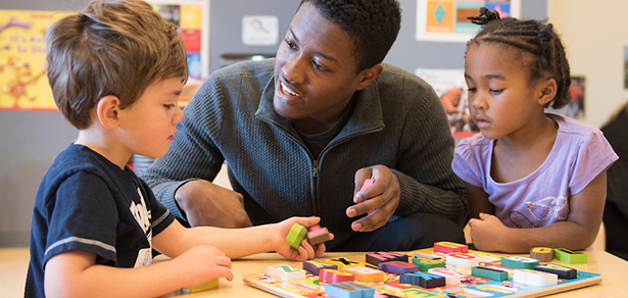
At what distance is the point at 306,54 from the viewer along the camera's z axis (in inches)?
45.7

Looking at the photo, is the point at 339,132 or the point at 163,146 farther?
the point at 339,132

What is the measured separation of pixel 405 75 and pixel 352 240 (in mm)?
437

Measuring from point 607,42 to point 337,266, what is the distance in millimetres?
3247

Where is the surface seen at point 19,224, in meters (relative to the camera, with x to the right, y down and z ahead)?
(-2.02, 0.51, 3.83)

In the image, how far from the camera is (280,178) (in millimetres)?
1311

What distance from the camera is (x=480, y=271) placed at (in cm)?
77

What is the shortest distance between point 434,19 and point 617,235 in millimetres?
1344

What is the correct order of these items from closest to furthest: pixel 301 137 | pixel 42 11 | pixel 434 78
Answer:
pixel 301 137, pixel 434 78, pixel 42 11

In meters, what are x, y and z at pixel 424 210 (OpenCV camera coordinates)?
(0.24, 0.13, 1.21)

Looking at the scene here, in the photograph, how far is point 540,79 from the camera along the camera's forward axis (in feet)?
3.93

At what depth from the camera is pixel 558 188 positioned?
3.69 ft

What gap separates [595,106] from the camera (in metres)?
3.43

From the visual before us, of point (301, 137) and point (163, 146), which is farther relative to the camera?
point (301, 137)

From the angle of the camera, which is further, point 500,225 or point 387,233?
point 387,233

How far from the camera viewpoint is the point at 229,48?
3.86 m

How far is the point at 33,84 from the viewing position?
12.5 feet

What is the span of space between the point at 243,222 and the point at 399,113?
484 millimetres

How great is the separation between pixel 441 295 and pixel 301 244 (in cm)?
33

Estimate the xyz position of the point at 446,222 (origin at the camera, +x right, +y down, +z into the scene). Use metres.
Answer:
(0.27, 0.15, 1.16)

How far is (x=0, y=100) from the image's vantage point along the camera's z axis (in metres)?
3.81

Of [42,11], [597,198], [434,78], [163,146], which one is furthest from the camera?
[42,11]

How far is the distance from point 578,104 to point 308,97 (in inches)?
109
